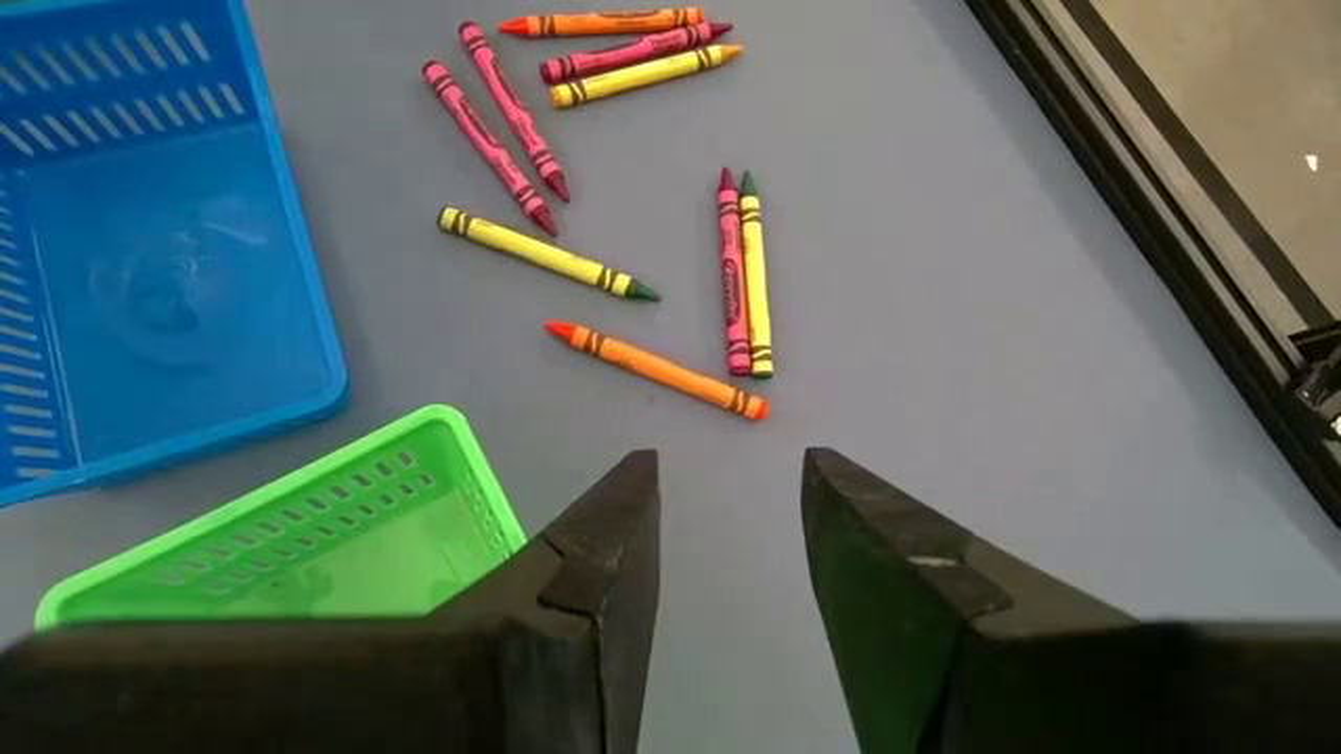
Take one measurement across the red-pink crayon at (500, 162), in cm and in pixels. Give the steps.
True size ≈ 9.0 cm
Opposite edges: (428, 64), (555, 236)
Size in the image = √((555 − 428)² + (236 − 64)²) = 214 px
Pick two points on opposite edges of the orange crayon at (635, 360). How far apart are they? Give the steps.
True size ≈ 9.1 cm
Opposite edges: (547, 325), (767, 413)
Size in the image = √((767 − 547)² + (413 − 325)²) = 237 px
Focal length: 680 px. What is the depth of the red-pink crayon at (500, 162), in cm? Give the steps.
Distance from the camera = focal length × true size ÷ size in the image = 680 × 9.0 ÷ 214 = 28.6 cm
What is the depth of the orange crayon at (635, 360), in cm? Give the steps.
Distance from the camera = focal length × true size ÷ size in the image = 680 × 9.1 ÷ 237 = 26.1 cm
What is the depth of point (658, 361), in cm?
26.2
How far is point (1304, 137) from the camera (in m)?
1.560
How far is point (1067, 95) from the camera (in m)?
0.323
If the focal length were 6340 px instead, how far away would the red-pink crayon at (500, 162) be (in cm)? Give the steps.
Distance from the camera = focal length × true size ÷ size in the image = 6340 × 9.0 ÷ 214 = 266.6 cm
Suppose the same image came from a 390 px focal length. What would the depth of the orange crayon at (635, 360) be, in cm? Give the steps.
Distance from the camera = focal length × true size ÷ size in the image = 390 × 9.1 ÷ 237 = 15.0 cm
